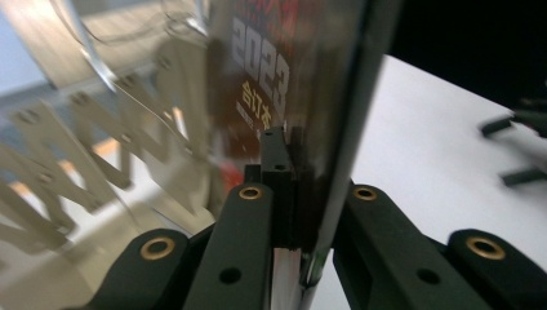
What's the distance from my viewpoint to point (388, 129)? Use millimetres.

435 millimetres

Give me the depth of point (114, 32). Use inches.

77.1 inches

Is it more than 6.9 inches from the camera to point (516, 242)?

yep

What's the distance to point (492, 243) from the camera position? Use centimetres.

6.0 centimetres

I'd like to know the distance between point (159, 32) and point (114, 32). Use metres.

0.307 metres

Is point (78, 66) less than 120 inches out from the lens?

yep

